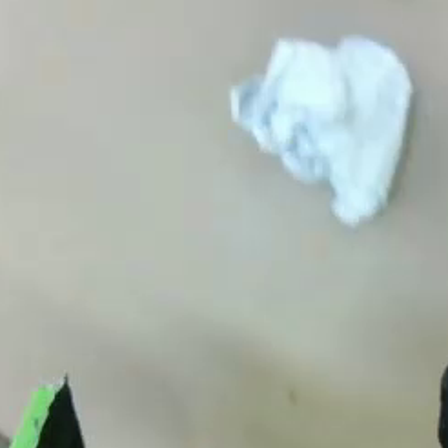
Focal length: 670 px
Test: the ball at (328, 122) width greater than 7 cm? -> no
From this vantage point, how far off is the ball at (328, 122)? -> 19.8 cm
